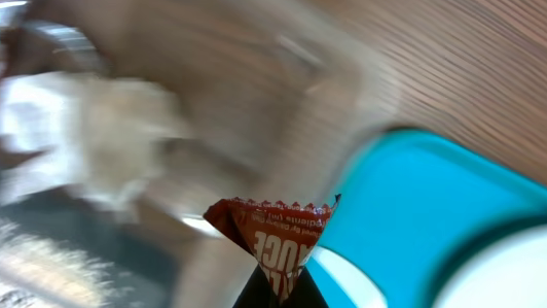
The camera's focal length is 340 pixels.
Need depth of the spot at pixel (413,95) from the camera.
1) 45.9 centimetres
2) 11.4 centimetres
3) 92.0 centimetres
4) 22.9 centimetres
4)
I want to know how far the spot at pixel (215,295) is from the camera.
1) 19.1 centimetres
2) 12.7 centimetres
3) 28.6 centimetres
3)
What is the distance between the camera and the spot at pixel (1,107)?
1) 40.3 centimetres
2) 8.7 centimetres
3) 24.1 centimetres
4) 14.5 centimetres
3)
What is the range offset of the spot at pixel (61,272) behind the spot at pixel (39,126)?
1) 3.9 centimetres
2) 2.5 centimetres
1)
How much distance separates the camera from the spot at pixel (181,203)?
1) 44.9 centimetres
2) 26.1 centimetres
2)
